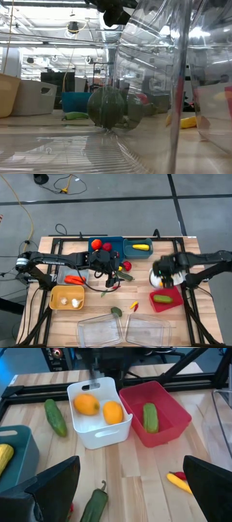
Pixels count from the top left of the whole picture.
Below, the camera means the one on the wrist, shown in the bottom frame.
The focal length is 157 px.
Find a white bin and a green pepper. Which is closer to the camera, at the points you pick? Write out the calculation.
White bin: pixel (99, 416), depth ≈ 47.6 cm
Green pepper: pixel (94, 505), depth ≈ 29.6 cm
Depths: 29.6 < 47.6
Closer: green pepper
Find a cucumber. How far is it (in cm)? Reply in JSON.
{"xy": [55, 417], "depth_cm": 43.8}
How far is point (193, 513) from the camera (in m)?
0.309
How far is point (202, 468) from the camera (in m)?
0.086
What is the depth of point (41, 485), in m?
0.066
